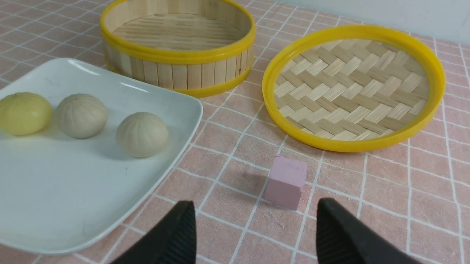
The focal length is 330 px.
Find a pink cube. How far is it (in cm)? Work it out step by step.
Pixel: (288, 173)
Edges: (279, 205), (292, 159)
Size in the image = √((292 - 279)² + (205 - 159)²) = 48 px
Physical size ≈ 4.7 cm
Depth = focal length · physical size / size in the image = 330 · 4.7 / 48 = 32.3 cm
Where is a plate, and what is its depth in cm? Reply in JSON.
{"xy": [75, 186], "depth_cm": 32.5}
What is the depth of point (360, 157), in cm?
39.5
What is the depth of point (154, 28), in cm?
54.8
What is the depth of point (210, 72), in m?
0.440
